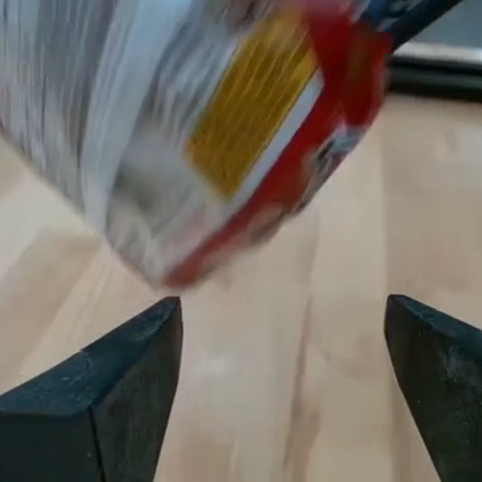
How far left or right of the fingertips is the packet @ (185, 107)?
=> 0.022 m to the left.
